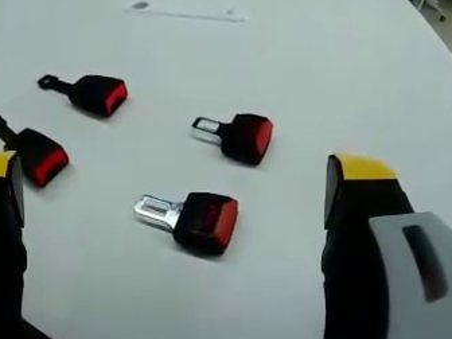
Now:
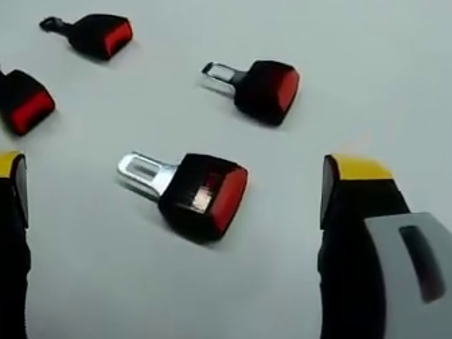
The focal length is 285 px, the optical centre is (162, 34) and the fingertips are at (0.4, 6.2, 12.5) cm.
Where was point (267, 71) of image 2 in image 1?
[246, 123]
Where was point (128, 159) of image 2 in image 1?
[141, 201]
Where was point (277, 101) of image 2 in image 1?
[256, 146]
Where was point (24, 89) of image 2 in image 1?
[39, 147]
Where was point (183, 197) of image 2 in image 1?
[192, 225]
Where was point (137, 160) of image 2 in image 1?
[149, 201]
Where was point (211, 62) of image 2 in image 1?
[199, 117]
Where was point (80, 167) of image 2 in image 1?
[99, 210]
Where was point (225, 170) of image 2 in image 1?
[221, 202]
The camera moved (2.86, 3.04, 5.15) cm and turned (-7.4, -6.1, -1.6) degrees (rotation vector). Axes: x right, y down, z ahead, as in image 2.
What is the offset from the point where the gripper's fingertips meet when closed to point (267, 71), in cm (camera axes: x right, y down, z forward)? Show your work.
In image 1: (246, 123)
Lens distortion: too large to triangulate
Estimated depth ≈ 23.6 cm
Right of the camera ≈ 9.2 cm
Down from the camera ≈ 3.3 cm
Offset = (right, down, depth) - fingertips = (9.2, 3.3, 23.6) - (0.4, 6.2, 12.5) = (8.8, -2.9, 11.1) cm
If I closed now, would that point be between the fingertips? no
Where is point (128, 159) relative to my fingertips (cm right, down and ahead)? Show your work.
In image 1: (141, 201)
Lens distortion: significant, but it mostly cancels in the depth
Corrected for the turn = (141, 201) rotated by (7.4, 6.1, 1.6) degrees = (168, 154)
Parallax in x = 168 - 128 = 40 px
Pixels from centre = 168 - 162 = 6 px
Depth = (focal length · move right - pixels from centre · move ahead) / parallax = (285 · 2.86 - 6 · 5.15) / 40 = (815.1 - 30.9) / 40 = 784.2 / 40 = 19.6 cm
Right of the camera ≈ -2.5 cm
Down from the camera ≈ 9.3 cm
Offset = (right, down, depth) - fingertips = (-2.5, 9.3, 19.6) - (0.4, 6.2, 12.5) = (-2.9, 3.1, 7.1) cm
If I closed now, would that point be between the fingertips? no
